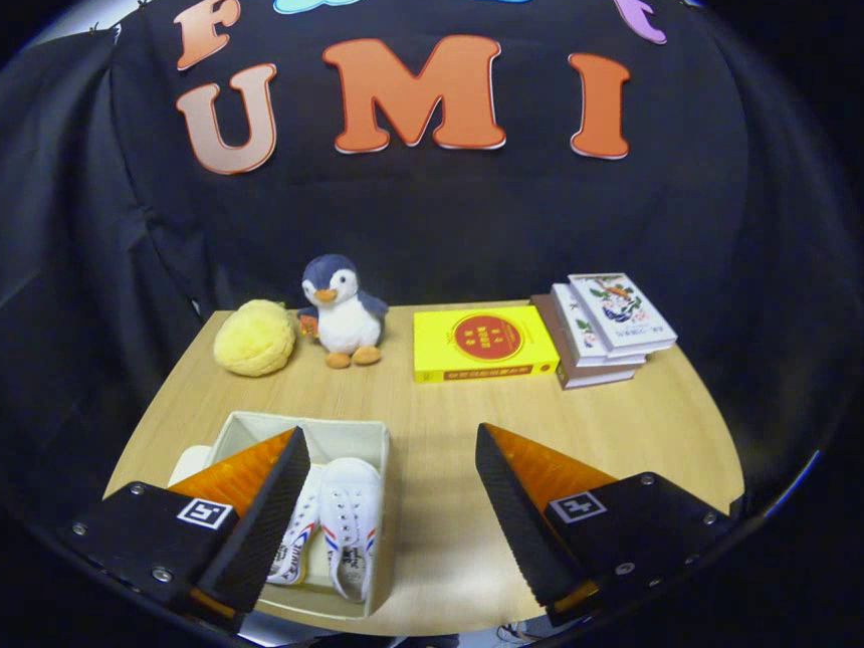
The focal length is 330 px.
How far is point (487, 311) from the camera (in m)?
0.68
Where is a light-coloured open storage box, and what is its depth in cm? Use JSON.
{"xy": [338, 428], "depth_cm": 33.6}
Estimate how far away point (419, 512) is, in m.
0.35
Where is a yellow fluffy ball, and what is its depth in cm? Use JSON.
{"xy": [255, 338], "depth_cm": 56.7}
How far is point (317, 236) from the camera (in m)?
0.83
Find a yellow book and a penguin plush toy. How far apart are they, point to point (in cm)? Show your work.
Yellow book: at (483, 343), depth: about 59.4 cm
Penguin plush toy: at (342, 311), depth: about 59.0 cm
Offset in the image plane: about 27.0 cm
Depth offset = 59.4 - 59.0 = 0.4 cm
Straight-line distance = sqrt(offset in the image plane^2 + depth offset^2) = sqrt(27.0^2 + 0.4^2) = 27.0 cm
